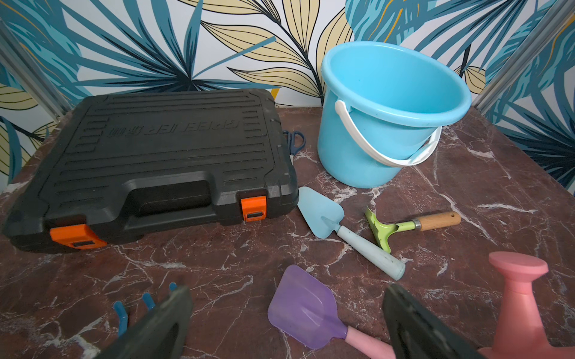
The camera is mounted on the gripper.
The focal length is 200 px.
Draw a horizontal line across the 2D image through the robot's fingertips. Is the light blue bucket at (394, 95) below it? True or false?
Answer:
False.
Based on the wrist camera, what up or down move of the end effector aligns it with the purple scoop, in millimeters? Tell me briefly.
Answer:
A correction of 179 millimetres down.
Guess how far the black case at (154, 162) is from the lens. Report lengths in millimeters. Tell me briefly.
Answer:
Looks like 301 millimetres.
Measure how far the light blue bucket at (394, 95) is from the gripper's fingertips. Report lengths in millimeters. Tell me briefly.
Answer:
Roughly 425 millimetres.
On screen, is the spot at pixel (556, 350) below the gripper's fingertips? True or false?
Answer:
True.
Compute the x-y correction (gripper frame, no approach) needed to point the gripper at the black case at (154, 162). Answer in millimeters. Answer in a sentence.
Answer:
The gripper should go 197 millimetres to the left and 28 millimetres down.
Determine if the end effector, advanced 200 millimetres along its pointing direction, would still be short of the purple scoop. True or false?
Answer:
false
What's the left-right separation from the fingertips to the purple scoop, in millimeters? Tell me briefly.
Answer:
Roughly 21 millimetres to the right for the purple scoop.
